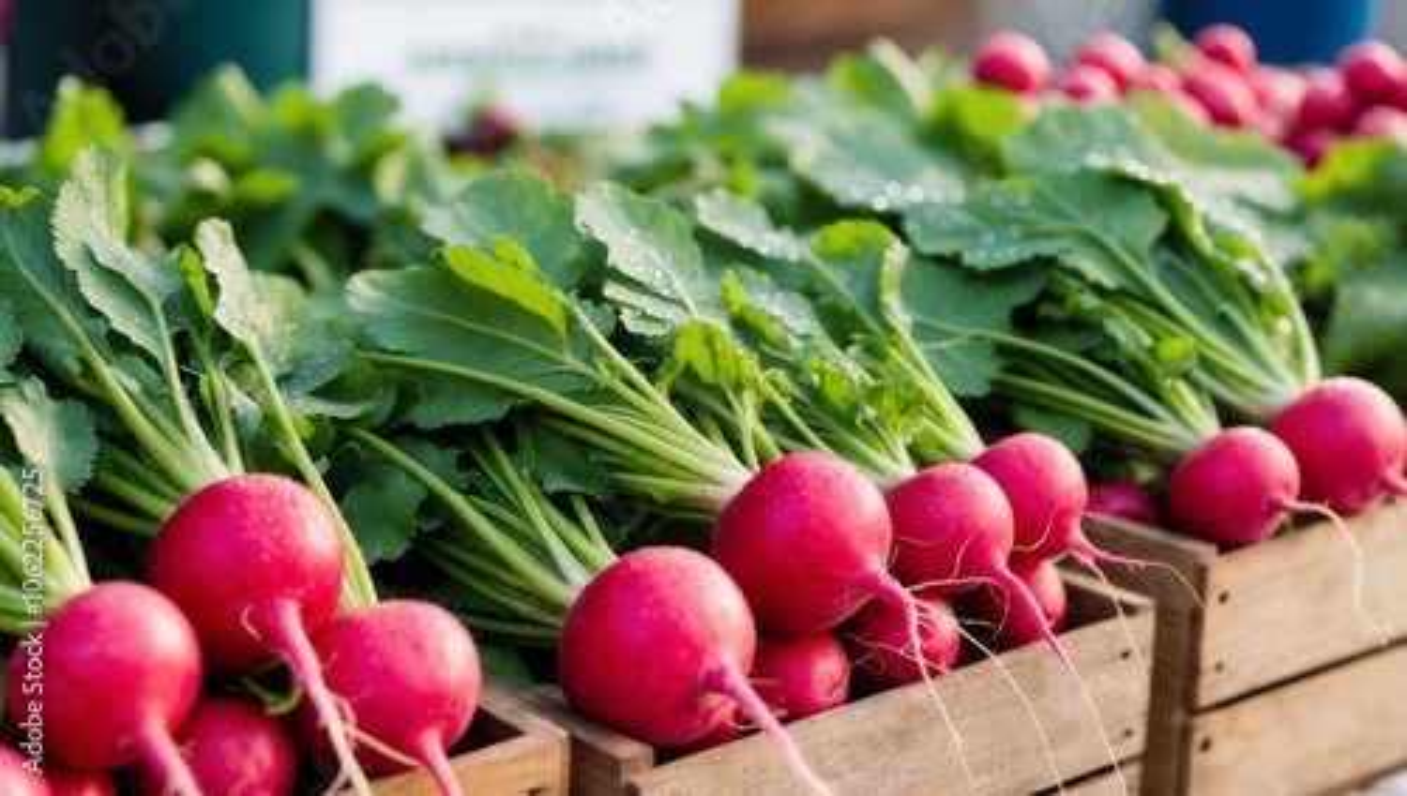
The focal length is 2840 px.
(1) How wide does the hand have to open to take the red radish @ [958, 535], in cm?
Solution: 3.4cm
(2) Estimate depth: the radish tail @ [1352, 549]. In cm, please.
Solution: 86.2cm
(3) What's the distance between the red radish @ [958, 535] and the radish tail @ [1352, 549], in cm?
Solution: 18.7cm
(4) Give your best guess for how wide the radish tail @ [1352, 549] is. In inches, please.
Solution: 0.1in
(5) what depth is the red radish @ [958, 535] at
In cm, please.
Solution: 73.0cm
